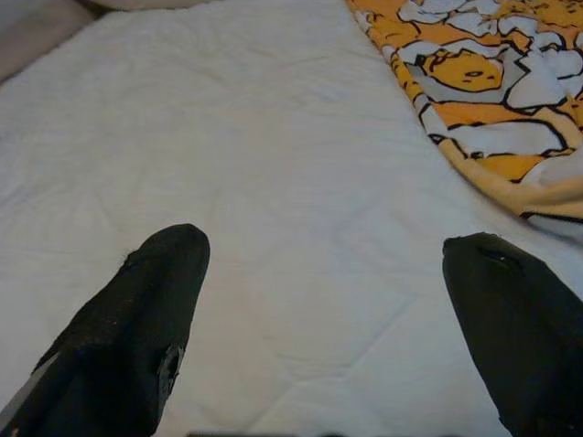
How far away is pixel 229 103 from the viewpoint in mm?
570

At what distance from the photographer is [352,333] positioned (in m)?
0.27

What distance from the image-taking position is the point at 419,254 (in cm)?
31.3

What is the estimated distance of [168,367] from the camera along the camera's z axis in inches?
2.98

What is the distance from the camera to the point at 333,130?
0.47 meters

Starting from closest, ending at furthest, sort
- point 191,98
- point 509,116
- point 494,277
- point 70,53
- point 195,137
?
1. point 494,277
2. point 509,116
3. point 195,137
4. point 191,98
5. point 70,53

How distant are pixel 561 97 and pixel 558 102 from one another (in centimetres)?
1.2

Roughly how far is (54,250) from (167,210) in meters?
0.11

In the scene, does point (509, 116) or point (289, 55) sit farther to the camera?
point (289, 55)

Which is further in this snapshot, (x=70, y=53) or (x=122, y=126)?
(x=70, y=53)

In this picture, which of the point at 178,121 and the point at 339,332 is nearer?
the point at 339,332

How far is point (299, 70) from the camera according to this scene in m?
0.63

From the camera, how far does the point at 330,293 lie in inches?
11.74

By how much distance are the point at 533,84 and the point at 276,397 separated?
1.503ft

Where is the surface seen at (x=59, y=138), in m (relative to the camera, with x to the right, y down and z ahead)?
(-0.339, -0.117, 0.553)

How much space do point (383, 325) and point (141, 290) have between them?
23.6 cm

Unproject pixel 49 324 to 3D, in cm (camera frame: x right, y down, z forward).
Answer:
(-20.1, 8.8, 31.3)

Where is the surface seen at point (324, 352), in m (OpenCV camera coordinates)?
(0.023, 0.096, 0.267)

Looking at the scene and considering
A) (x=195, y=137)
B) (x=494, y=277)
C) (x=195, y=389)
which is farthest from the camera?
(x=195, y=137)

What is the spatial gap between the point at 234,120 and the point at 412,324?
1.223ft

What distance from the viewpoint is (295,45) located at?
71.8 cm

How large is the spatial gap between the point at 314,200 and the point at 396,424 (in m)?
0.21

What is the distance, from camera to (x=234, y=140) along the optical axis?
0.49 metres
